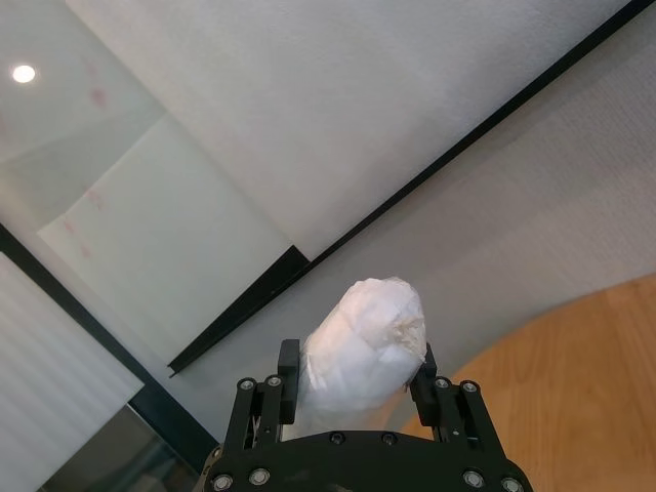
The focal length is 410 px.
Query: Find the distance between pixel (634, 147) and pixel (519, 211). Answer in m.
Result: 0.13 metres.
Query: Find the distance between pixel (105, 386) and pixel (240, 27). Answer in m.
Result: 1.82 metres.
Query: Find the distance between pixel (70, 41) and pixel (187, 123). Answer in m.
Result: 0.33 metres.
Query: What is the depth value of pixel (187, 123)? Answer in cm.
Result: 68 centimetres.
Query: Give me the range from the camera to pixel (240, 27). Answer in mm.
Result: 516 millimetres.
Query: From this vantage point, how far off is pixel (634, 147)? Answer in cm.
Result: 38 centimetres.
